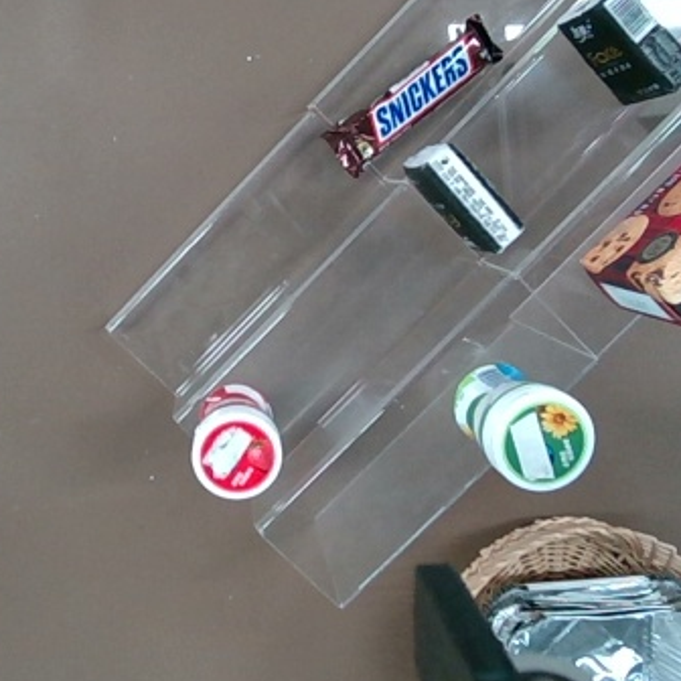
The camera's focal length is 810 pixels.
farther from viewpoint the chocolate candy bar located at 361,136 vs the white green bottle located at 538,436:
the chocolate candy bar
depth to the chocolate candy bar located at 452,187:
44.5 cm
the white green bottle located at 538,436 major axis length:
7.7 cm
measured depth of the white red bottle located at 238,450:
42.7 cm
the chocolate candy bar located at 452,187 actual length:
7.5 cm
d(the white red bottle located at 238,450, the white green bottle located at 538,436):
15.0 cm
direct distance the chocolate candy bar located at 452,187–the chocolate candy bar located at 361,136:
9.6 cm
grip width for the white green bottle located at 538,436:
4.6 cm
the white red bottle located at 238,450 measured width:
4.7 cm
